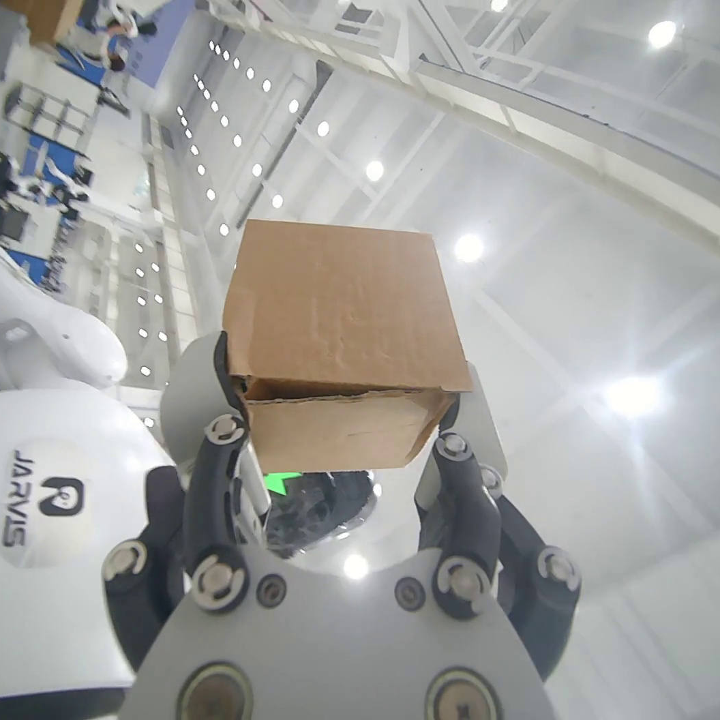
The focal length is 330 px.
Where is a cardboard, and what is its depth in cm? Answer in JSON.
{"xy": [348, 361], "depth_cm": 10.3}
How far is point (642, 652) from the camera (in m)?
4.244
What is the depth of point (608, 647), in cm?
446.9
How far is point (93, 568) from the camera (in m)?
0.231
